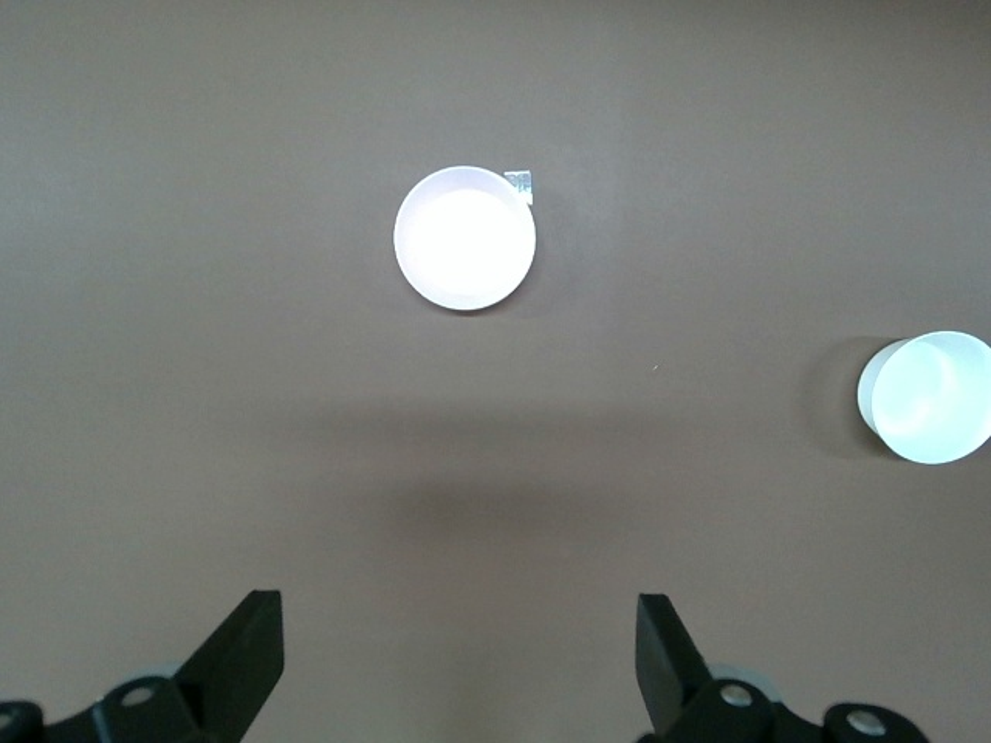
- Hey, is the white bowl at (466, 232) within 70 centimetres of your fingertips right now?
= yes
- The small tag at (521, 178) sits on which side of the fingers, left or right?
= right
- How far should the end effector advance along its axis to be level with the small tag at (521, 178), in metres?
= 0.388
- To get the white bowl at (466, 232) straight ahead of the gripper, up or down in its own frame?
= up
